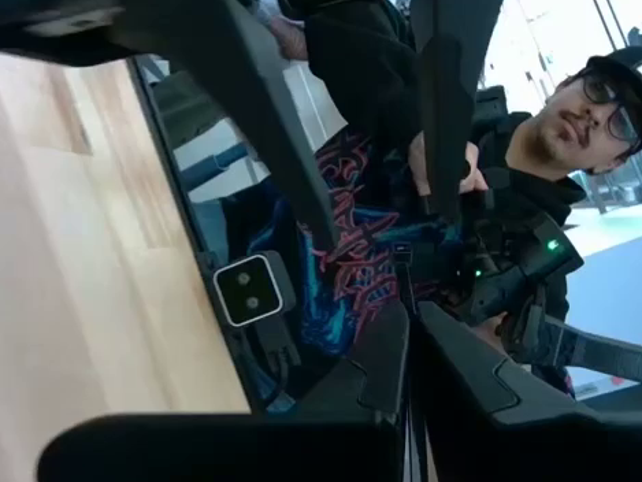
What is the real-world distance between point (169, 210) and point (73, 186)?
0.078m

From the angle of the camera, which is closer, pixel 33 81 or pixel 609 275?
pixel 33 81

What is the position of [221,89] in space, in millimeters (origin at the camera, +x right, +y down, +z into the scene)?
(-22, -34, 102)

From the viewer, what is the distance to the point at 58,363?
22.3cm

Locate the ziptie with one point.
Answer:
[409,421]

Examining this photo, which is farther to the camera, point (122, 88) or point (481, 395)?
point (122, 88)

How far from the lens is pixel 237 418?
0.036 metres

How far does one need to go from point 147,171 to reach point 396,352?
303mm

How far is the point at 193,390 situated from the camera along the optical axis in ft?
0.969

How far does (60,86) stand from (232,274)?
0.524ft

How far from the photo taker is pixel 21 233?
0.231 meters

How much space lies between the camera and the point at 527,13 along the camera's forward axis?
10.823ft

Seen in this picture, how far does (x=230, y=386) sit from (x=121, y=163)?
0.173 meters

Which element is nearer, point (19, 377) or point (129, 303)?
point (19, 377)

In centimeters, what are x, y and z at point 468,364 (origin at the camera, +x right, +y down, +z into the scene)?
(2.4, 2.0, 6.9)

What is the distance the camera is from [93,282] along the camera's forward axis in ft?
0.848

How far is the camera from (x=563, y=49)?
3.157 meters

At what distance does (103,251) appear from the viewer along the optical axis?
0.273m
